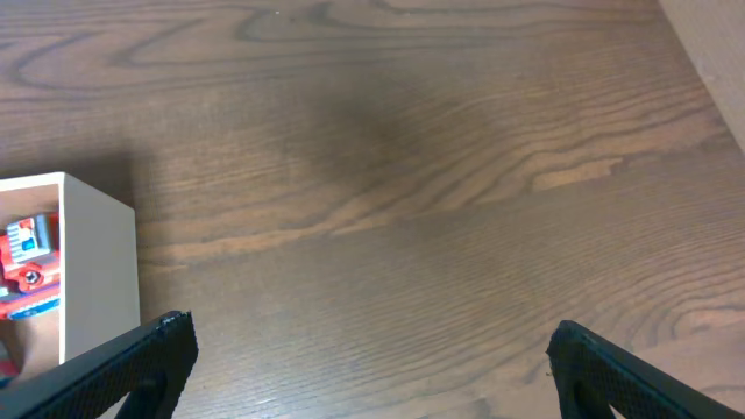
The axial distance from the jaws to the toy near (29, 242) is 6.4 in.
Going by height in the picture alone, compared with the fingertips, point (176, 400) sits lower.
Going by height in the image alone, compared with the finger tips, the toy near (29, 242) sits higher.
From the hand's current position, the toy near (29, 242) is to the left.
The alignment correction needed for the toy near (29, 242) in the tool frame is 9.7 in left and 2.5 in down.
